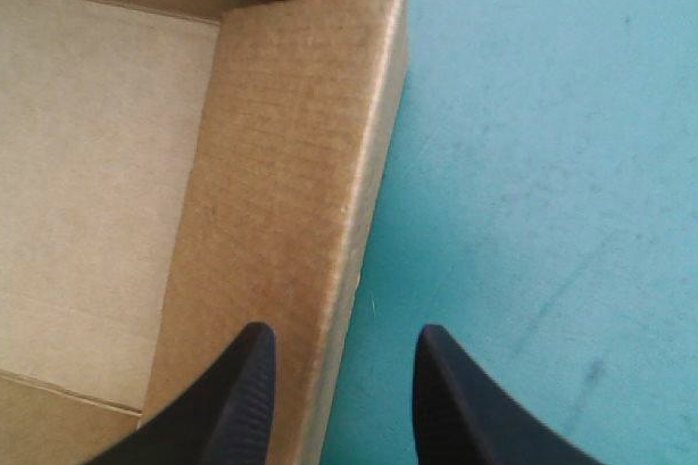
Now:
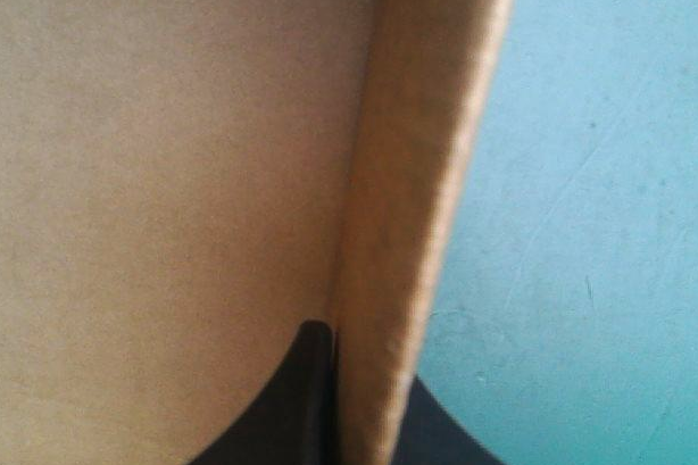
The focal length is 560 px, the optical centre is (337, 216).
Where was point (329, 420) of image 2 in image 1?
on the gripper
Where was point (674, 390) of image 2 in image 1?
hidden
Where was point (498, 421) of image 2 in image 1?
hidden
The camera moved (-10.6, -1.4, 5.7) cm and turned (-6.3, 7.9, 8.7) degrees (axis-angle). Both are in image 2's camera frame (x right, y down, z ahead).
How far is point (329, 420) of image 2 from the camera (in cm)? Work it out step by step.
In image 1: it moves with the camera, so can't triangulate
Depth by eye ≈ 9.2 cm
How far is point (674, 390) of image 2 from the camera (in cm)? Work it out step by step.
In image 1: hidden, so can't triangulate
Depth by eye ≈ 19.6 cm
